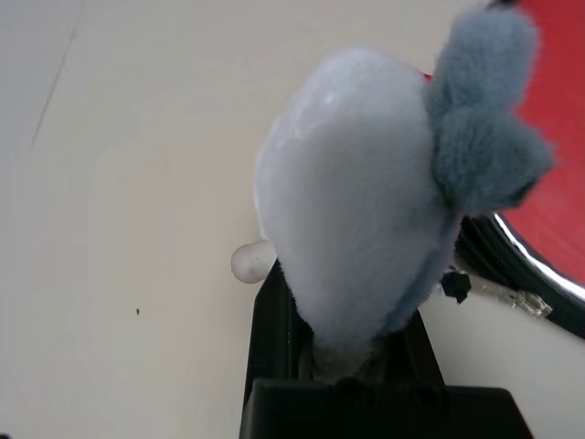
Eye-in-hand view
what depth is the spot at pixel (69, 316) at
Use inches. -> 9.1
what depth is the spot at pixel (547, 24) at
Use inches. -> 6.2
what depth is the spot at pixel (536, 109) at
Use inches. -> 6.0
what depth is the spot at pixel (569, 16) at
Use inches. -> 6.1
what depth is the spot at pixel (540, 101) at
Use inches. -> 6.0
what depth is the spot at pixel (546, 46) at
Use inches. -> 6.1
